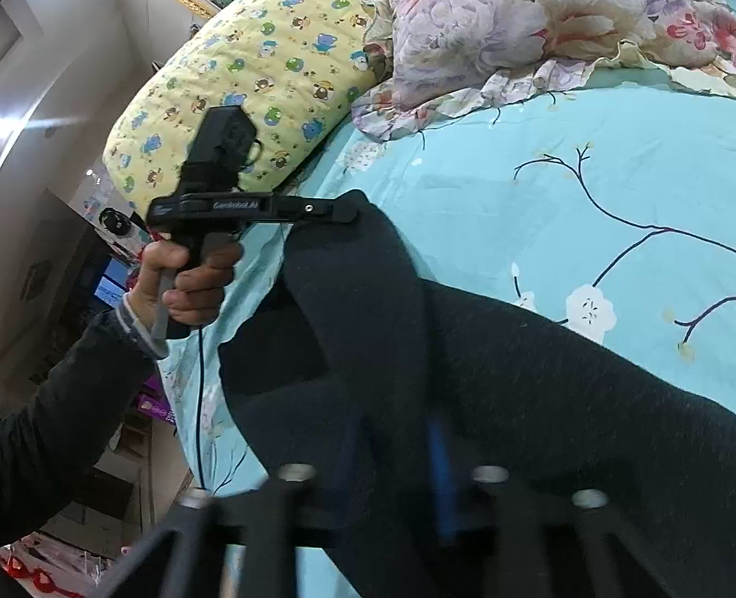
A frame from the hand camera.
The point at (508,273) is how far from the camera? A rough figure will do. Depth: 17 cm.
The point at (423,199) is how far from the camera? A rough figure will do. Depth: 26 cm.
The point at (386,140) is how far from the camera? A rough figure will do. Depth: 36 cm.
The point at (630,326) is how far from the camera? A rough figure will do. Depth: 11 cm.
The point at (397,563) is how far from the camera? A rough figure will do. Depth: 11 cm.
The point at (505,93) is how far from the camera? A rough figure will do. Depth: 24 cm.
